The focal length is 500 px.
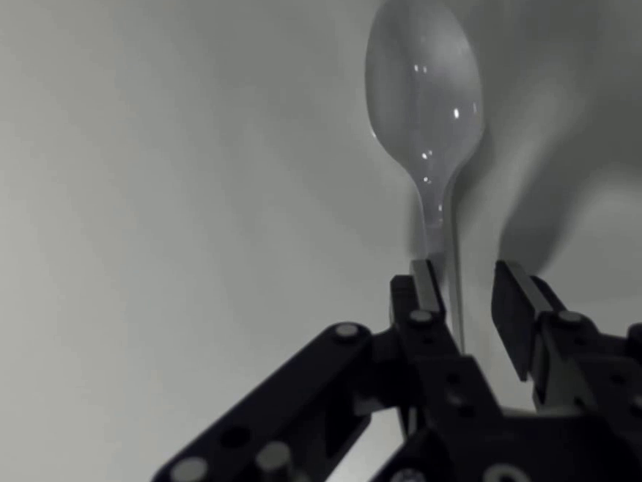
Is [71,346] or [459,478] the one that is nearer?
[459,478]

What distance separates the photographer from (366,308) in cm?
18.0

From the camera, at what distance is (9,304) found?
0.21 meters

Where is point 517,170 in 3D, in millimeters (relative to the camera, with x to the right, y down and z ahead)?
(63, -23, 156)

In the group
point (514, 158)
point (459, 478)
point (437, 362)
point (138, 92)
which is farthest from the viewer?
point (138, 92)

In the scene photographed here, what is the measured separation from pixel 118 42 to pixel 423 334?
0.457ft

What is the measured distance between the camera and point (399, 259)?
172 millimetres

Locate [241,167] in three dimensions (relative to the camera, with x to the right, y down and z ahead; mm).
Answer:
(-27, -25, 176)

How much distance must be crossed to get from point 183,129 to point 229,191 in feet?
0.09

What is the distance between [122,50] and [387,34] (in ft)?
0.29

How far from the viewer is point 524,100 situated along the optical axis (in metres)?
0.15

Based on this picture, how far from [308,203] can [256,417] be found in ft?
0.30

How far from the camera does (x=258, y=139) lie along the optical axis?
17.2 cm

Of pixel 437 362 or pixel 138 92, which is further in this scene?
pixel 138 92

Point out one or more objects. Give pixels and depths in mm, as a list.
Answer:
- translucent white plastic spoon (423, 81): 150 mm

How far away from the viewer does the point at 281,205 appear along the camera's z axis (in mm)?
176

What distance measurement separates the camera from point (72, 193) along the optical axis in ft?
0.63

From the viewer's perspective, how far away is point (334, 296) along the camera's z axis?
7.14 inches
